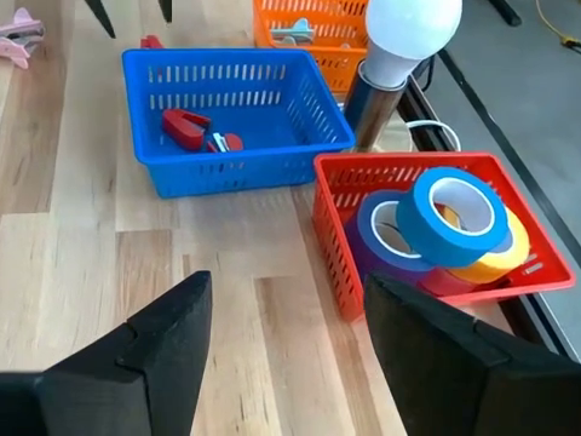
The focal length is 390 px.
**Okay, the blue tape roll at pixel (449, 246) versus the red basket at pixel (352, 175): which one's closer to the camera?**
The blue tape roll is in front.

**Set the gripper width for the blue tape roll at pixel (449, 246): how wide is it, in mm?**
The blue tape roll at pixel (449, 246): about 57 millimeters.

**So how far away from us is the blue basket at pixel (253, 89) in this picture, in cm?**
Looks like 35 centimeters.

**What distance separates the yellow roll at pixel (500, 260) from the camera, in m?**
Looks like 0.25 meters.

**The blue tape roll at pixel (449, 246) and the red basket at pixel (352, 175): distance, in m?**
Straight line: 0.09 meters.

